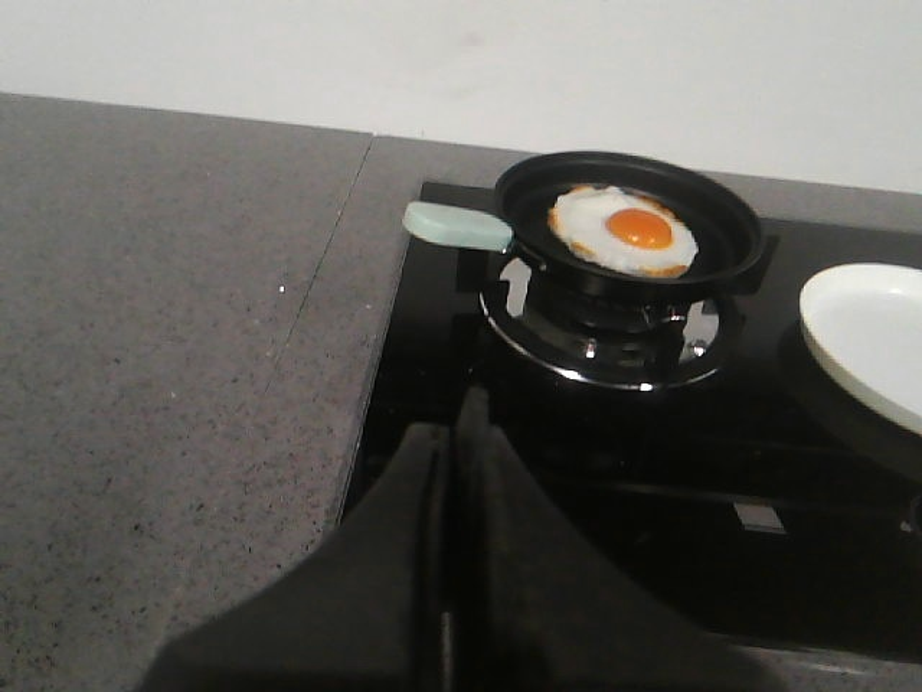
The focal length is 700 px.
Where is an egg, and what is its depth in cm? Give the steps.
Location: (615, 229)
Edges: (553, 206), (694, 257)
Apparent size = sqrt((694 - 553)**2 + (257 - 206)**2) = 150 px
Actual size ~ 9.5 cm
Distance = focal length * actual size / apparent size = 700 * 9.5 / 150 = 44.3 cm
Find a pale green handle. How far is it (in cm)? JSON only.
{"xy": [455, 227], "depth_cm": 35.5}
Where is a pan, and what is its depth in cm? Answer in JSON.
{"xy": [722, 222], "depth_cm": 45.7}
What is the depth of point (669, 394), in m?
0.430
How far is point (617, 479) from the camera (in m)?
0.374
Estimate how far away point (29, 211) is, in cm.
54.6
